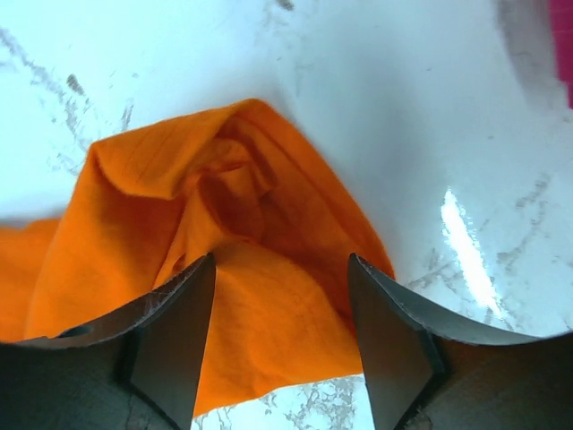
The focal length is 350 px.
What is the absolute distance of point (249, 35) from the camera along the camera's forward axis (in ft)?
0.55

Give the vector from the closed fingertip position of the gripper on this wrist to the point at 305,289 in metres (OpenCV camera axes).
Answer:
(0.011, 0.011, 0.003)

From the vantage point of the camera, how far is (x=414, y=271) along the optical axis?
162 millimetres

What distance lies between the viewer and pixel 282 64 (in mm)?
164

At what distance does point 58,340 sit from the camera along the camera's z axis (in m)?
0.07

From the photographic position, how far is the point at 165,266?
0.535 ft

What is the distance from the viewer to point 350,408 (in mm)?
183

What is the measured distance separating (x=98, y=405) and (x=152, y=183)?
0.258ft

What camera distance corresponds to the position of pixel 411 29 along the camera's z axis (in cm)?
14.6

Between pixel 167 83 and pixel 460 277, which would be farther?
pixel 167 83

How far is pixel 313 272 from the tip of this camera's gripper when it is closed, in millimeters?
20

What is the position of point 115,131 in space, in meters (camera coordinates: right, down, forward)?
(-0.095, -0.048, 0.197)

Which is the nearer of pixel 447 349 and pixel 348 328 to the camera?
pixel 447 349

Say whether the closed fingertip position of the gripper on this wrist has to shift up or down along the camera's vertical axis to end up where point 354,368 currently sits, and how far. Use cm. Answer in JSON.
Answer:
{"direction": "down", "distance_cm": 4.5}

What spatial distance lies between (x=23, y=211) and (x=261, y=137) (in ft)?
0.58

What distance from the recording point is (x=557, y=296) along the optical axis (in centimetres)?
14.7

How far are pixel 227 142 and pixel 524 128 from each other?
12.3 centimetres

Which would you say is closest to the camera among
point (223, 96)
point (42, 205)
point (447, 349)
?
point (447, 349)

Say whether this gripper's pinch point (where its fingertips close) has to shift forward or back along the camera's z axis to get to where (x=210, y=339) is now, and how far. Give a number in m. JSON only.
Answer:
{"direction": "forward", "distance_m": 0.020}

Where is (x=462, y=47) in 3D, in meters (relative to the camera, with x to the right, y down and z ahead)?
(0.073, -0.069, 0.142)

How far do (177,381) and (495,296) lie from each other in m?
0.14

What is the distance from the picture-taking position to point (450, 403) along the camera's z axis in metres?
0.06

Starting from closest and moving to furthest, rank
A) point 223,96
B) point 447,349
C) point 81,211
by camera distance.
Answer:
1. point 447,349
2. point 81,211
3. point 223,96

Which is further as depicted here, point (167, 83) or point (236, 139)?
point (167, 83)

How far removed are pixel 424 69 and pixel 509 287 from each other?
101mm

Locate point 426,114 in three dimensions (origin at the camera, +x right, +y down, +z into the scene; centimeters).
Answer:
(6.1, -4.4, 15.0)

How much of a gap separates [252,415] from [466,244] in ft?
0.49
